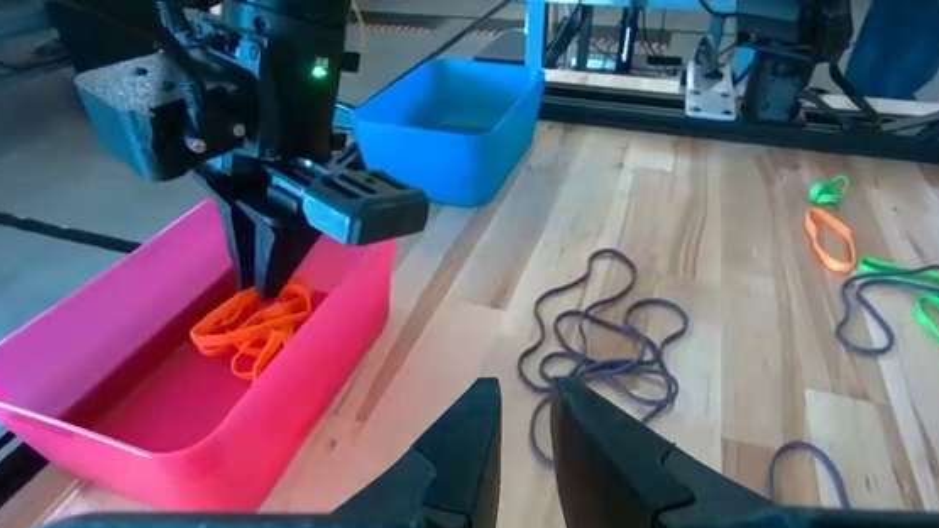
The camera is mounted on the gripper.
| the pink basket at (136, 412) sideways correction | Left: 20 cm. |
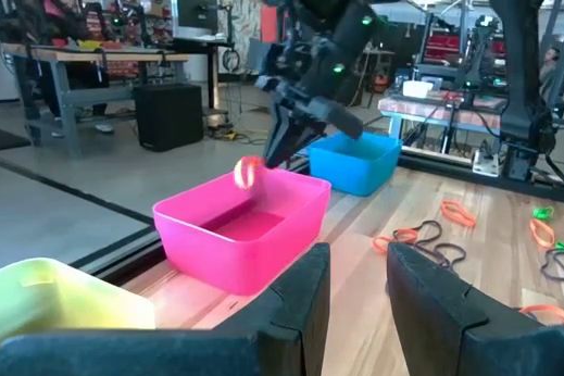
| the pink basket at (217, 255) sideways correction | Left: 11 cm. |
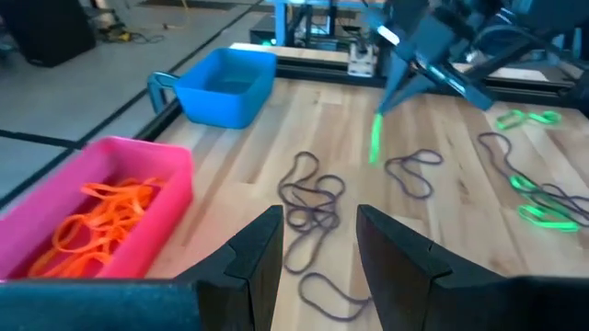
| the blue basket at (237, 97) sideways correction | Left: 10 cm. |
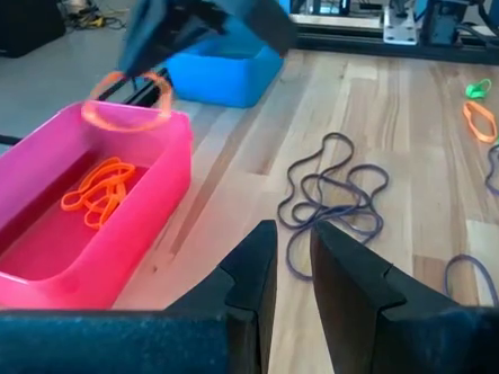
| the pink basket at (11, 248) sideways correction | Left: 21 cm. |
